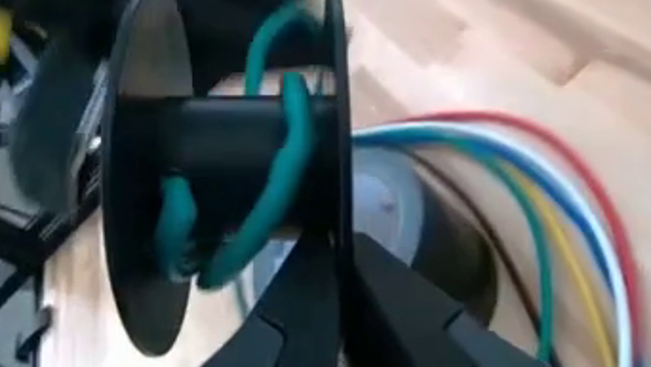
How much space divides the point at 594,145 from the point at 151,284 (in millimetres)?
279

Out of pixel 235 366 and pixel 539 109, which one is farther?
pixel 539 109

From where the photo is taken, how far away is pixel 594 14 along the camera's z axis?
0.372 meters

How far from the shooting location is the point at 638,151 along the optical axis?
1.026 feet

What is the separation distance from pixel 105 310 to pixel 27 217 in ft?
0.732

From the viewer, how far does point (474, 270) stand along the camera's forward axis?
32.6 centimetres

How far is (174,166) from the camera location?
0.114 metres

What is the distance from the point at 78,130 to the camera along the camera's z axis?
0.170 m

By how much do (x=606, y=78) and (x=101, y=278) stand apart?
470 mm

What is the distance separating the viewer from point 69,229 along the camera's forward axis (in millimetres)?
682

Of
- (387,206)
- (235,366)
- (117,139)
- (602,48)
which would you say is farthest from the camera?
(602,48)

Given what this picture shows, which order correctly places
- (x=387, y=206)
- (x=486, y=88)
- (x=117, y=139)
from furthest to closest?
(x=486, y=88)
(x=387, y=206)
(x=117, y=139)

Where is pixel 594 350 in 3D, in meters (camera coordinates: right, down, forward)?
(0.116, 0.072, 0.280)

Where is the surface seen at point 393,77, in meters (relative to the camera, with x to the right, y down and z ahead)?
(0.050, -0.080, 0.464)

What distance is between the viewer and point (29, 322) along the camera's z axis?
0.637 m

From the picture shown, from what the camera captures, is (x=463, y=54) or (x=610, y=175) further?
(x=463, y=54)

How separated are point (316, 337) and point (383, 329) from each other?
1.2 cm

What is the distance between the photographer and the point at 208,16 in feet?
0.723

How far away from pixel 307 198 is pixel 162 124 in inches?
1.23

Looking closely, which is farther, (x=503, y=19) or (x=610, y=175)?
(x=503, y=19)

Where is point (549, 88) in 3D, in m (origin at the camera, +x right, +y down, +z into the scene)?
(0.130, -0.056, 0.366)

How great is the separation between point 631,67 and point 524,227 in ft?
0.342

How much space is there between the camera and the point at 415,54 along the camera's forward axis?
46.0 centimetres
